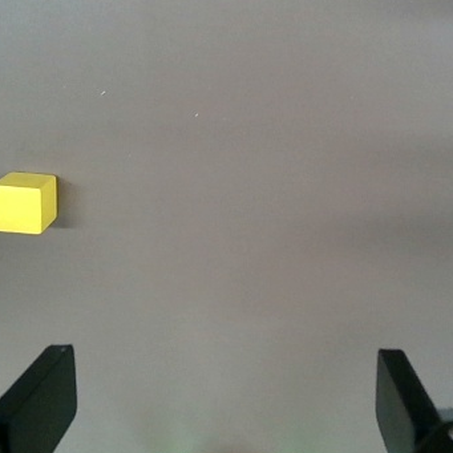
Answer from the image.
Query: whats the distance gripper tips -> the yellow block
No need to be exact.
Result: 41 centimetres
